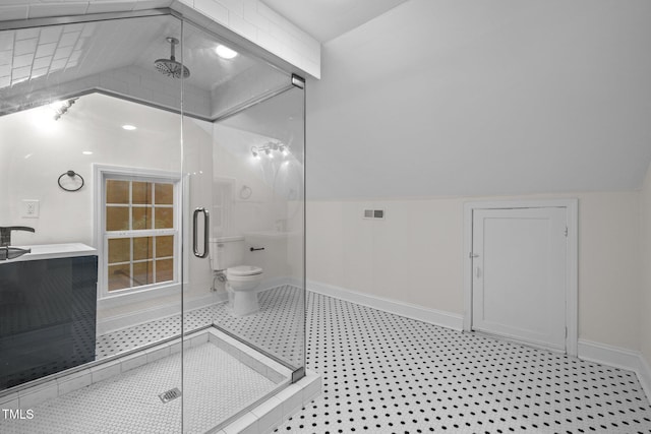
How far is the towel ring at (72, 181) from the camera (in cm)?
156.9
